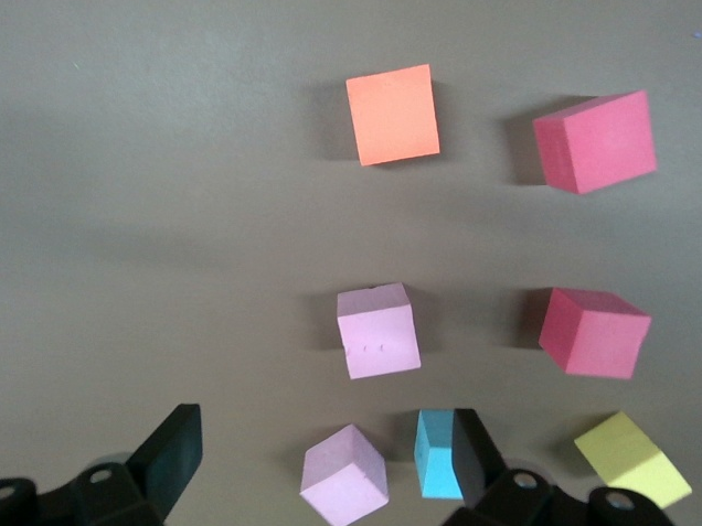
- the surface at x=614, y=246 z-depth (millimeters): 400
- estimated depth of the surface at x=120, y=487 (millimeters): 99
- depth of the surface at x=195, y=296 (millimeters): 415
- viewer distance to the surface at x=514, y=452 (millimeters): 467
